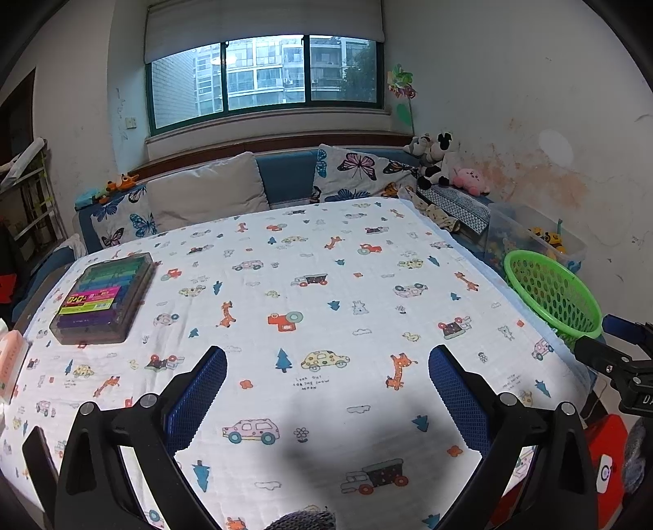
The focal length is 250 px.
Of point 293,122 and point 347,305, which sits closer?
point 347,305

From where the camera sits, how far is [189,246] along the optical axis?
49.5 centimetres

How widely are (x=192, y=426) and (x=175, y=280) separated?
403 mm

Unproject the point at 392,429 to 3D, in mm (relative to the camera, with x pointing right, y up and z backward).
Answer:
(62, -141, -196)

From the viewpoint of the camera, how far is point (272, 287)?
0.373 metres

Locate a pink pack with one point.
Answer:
(10, 362)

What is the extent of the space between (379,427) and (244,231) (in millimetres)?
473

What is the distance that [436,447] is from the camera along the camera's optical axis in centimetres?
17.5

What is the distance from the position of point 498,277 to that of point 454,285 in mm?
100

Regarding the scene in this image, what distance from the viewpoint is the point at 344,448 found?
185 mm

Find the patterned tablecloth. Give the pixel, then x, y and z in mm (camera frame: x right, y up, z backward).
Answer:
(309, 252), at (-29, 45, -452)

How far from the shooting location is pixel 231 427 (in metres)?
0.199

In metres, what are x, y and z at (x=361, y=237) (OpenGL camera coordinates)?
(0.071, 0.080, -0.494)

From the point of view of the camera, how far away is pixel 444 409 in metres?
0.206

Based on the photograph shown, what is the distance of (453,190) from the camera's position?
1178 millimetres

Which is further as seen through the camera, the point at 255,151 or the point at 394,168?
the point at 255,151

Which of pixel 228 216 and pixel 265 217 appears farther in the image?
pixel 228 216

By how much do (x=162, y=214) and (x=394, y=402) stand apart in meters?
1.259

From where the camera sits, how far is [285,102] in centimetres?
171.0
